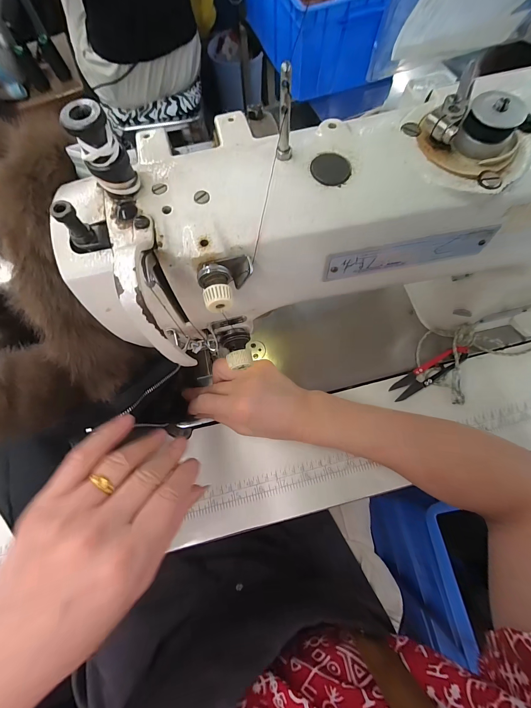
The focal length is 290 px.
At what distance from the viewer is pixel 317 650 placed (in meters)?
0.25

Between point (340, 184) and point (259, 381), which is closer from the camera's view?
point (340, 184)

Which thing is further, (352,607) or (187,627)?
(352,607)

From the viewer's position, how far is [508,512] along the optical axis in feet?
0.82

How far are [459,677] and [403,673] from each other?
0.04 meters

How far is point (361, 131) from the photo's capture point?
0.532 ft

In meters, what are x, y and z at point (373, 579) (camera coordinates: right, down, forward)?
(0.155, 0.323, 0.411)

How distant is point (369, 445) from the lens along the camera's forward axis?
26.6 cm

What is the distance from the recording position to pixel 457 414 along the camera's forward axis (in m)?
0.33

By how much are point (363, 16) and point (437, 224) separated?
985mm

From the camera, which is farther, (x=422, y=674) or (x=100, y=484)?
(x=422, y=674)

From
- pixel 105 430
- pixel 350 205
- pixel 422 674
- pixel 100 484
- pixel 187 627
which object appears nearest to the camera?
pixel 350 205

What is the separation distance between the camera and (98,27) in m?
0.76

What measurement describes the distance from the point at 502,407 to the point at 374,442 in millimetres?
182

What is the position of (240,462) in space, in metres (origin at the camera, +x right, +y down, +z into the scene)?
(-0.028, 0.121, 0.318)

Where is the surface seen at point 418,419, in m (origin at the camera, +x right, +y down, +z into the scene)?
(0.146, 0.063, 0.273)

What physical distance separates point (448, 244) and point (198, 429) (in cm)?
28.9

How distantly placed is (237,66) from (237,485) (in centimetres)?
175.3

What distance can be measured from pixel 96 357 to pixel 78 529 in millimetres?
103

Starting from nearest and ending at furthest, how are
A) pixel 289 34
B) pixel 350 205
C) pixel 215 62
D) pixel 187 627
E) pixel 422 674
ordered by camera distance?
pixel 350 205 → pixel 422 674 → pixel 187 627 → pixel 289 34 → pixel 215 62

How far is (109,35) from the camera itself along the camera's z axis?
0.76m

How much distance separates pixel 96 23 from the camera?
29.69 inches

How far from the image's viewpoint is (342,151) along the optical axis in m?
0.16
